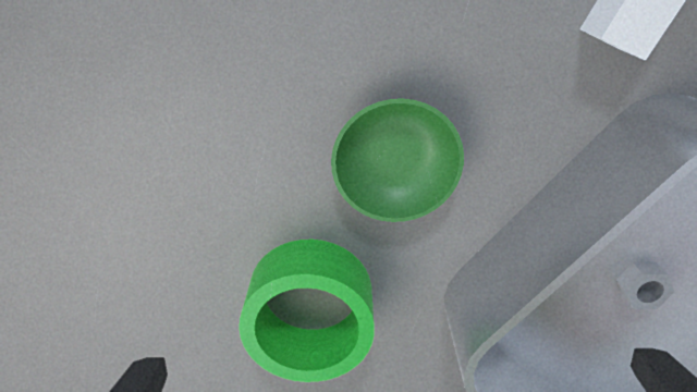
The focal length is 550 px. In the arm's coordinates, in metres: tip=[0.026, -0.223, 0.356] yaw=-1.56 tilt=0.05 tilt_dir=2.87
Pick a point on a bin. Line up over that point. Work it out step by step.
Bin: at (562, 240)
Spot straight below the gripper: (363, 59)
Offset right in the image ≈ 0.125 m
Offset up in the image ≈ -0.102 m
Image right, in the arm's axes = (cos(yaw), sin(yaw)) = (cos(-1.56), sin(-1.56)) = (0.011, -1.000)
Image up, in the arm's axes = (-sin(yaw), cos(yaw)) = (1.000, 0.011)
Move = offset right × image right + offset up × image up = 0.125 × (0.011, -1.000) + (-0.102) × (1.000, 0.011) = (-0.101, -0.126) m
Goal = tip + move = (0.026, -0.223) + (-0.101, -0.126) = (-0.075, -0.349) m
Length of the move = √((-0.101)² + (-0.126)²) = 0.161 m
Already lined up (within 0.02 m)? 0.161 ≥ 0.02, so no
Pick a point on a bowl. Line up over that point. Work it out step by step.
Bowl: at (398, 160)
Spot straight below the gripper: (363, 59)
Offset right in the image ≈ 0.024 m
Offset up in the image ≈ -0.070 m
Image right, in the arm's axes = (cos(yaw), sin(yaw)) = (cos(-1.56), sin(-1.56)) = (0.011, -1.000)
Image up, in the arm's axes = (-sin(yaw), cos(yaw)) = (1.000, 0.011)
Move = offset right × image right + offset up × image up = 0.024 × (0.011, -1.000) + (-0.070) × (1.000, 0.011) = (-0.070, -0.025) m
Goal = tip + move = (0.026, -0.223) + (-0.070, -0.025) = (-0.044, -0.248) m
Length of the move = √((-0.070)² + (-0.025)²) = 0.074 m
Already lined up (within 0.02 m)? 0.074 ≥ 0.02, so no
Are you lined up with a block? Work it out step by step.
Block: at (631, 23)
Spot straight below the gripper: (363, 59)
Offset right in the image ≈ 0.154 m
Offset up in the image ≈ 0.026 m
Image right, in the arm's axes = (cos(yaw), sin(yaw)) = (cos(-1.56), sin(-1.56)) = (0.011, -1.000)
Image up, in the arm's axes = (-sin(yaw), cos(yaw)) = (1.000, 0.011)
Move = offset right × image right + offset up × image up = 0.154 × (0.011, -1.000) + 0.026 × (1.000, 0.011) = (0.028, -0.154) m
Goal = tip + move = (0.026, -0.223) + (0.028, -0.154) = (0.054, -0.377) m
Length of the move = √(0.028² + (-0.154)²) = 0.157 m
Lined up (within 0.02 m)? 0.157 ≥ 0.02, so no
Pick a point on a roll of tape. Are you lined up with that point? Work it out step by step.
Roll of tape: at (300, 344)
Spot straight below the gripper: (363, 59)
Offset right in the image ≈ -0.051 m
Offset up in the image ≈ -0.221 m
Image right, in the arm's axes = (cos(yaw), sin(yaw)) = (cos(-1.56), sin(-1.56)) = (0.011, -1.000)
Image up, in the arm's axes = (-sin(yaw), cos(yaw)) = (1.000, 0.011)
Move = offset right × image right + offset up × image up = -0.051 × (0.011, -1.000) + (-0.221) × (1.000, 0.011) = (-0.222, 0.049) m
Goal = tip + move = (0.026, -0.223) + (-0.222, 0.049) = (-0.196, -0.174) m
Length of the move = √((-0.222)² + 0.049²) = 0.227 m
Lined up (within 0.02 m)? 0.227 ≥ 0.02, so no
